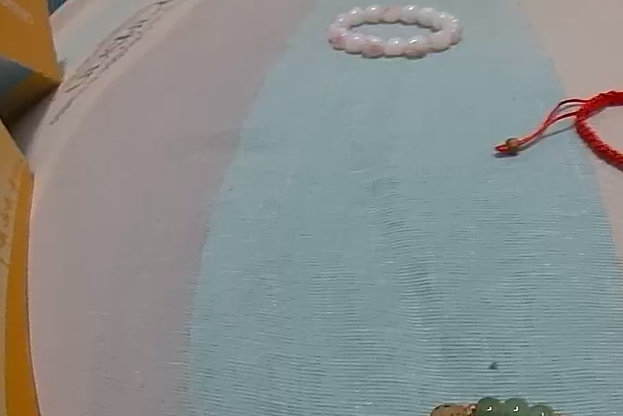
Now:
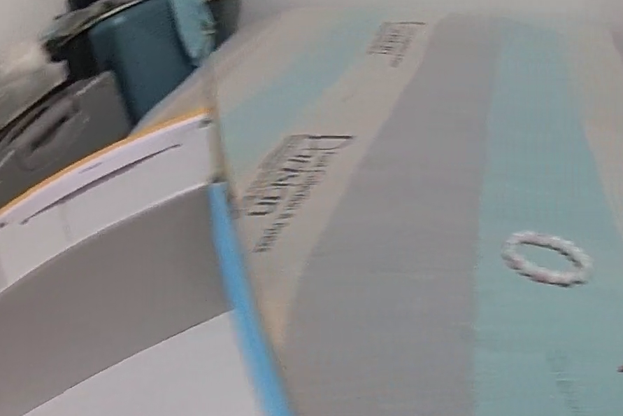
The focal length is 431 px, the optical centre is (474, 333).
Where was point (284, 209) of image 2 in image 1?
[95, 74]
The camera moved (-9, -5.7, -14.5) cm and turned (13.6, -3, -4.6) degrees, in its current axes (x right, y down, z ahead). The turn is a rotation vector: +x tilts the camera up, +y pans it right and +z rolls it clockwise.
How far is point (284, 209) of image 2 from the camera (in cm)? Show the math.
Match in image 1: (95, 74)
Lens distortion: too large to triangulate
Depth by eye ≈ 41.6 cm
